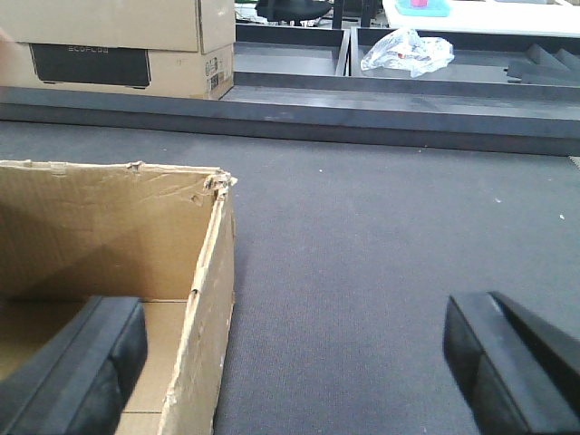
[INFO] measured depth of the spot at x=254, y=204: 75 cm
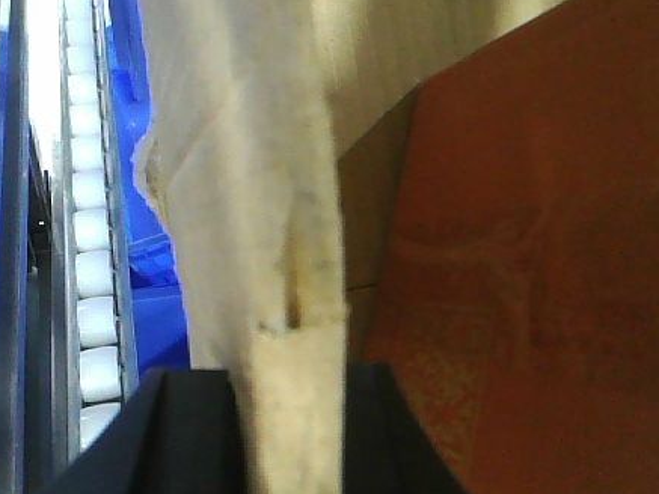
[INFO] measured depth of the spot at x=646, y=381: 19 cm
